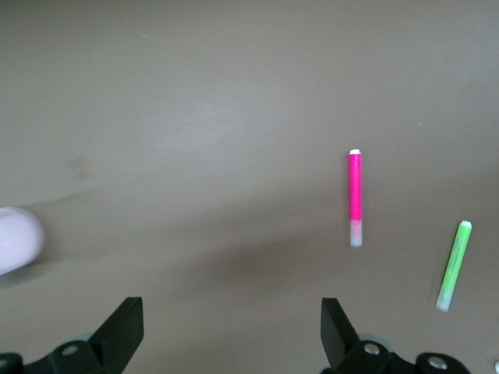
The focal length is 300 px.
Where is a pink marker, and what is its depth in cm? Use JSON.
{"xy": [354, 156], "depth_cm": 40.6}
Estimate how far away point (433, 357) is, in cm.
9.8
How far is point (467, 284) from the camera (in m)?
0.446
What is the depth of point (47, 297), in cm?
39.9
